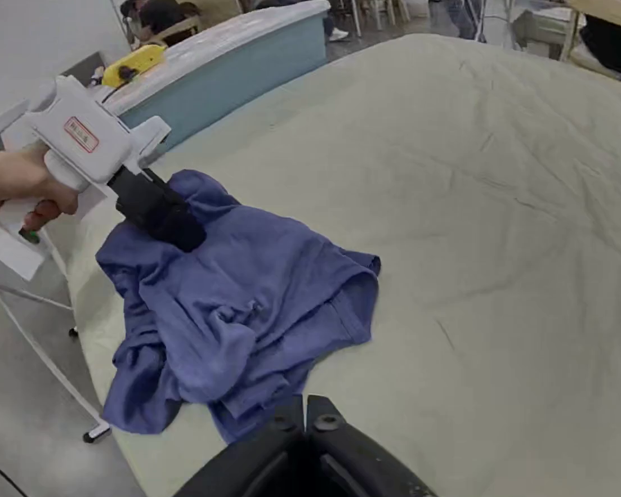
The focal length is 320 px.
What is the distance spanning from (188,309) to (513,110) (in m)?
0.56

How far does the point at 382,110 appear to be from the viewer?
1.652 ft

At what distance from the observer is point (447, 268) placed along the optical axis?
0.903ft

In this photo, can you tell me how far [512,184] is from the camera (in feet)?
1.07

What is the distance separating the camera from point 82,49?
9.397 feet

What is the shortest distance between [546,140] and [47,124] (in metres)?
0.58

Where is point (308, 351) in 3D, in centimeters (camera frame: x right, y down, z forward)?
(-0.2, 8.1, 24.3)

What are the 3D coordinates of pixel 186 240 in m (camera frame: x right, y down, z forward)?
(-0.112, -0.008, 0.277)

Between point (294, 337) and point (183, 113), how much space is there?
1.705 feet

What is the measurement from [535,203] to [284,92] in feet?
1.84

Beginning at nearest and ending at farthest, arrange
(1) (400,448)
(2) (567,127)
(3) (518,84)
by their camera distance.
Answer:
1. (1) (400,448)
2. (2) (567,127)
3. (3) (518,84)

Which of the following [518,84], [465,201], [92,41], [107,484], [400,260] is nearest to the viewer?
[400,260]

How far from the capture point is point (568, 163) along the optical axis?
329 mm

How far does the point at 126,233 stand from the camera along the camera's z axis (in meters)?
0.27

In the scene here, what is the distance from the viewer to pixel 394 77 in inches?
23.61

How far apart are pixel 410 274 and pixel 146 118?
527mm

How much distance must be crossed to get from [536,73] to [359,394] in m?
0.77

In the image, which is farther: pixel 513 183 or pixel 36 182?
pixel 513 183

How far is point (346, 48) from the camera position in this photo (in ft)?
9.06

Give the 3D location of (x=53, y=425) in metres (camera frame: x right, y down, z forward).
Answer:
(-1.174, 0.790, 0.986)

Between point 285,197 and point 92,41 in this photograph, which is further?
point 92,41

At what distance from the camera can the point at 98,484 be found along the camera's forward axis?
2.615ft

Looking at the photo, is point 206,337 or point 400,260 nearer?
point 206,337
